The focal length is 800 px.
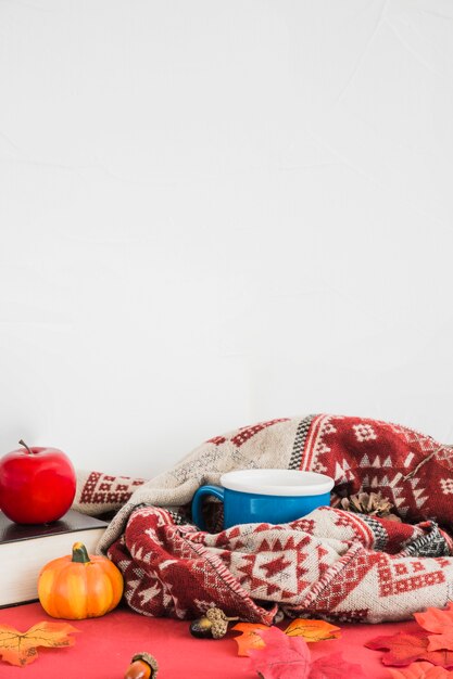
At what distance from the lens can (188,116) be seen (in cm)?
129

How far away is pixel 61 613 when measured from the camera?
2.64ft

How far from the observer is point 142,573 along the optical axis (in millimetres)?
840

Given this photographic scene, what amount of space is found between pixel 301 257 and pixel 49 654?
0.85 metres

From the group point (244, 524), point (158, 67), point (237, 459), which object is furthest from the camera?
point (158, 67)

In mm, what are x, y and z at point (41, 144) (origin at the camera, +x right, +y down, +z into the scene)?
(-267, -282, 1161)

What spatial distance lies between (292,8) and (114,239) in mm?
524

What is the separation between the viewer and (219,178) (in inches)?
52.1

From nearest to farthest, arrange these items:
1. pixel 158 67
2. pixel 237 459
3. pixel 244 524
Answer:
pixel 244 524
pixel 237 459
pixel 158 67

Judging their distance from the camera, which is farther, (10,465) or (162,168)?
(162,168)

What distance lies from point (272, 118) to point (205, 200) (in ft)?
0.63

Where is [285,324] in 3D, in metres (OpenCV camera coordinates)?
(0.10, -0.03, 1.39)

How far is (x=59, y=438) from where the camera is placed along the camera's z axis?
1.18 metres

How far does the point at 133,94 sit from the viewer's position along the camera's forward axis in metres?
1.23

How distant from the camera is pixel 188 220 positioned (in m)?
1.29

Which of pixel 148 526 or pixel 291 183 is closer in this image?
pixel 148 526

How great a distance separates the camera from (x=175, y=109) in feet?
4.18

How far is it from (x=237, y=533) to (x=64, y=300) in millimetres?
499

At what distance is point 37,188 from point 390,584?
735 mm

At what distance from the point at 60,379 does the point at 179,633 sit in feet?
1.66

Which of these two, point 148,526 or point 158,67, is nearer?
point 148,526

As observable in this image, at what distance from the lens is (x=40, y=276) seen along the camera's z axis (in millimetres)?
1164

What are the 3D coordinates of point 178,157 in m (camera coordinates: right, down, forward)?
(-0.08, -0.29, 1.28)
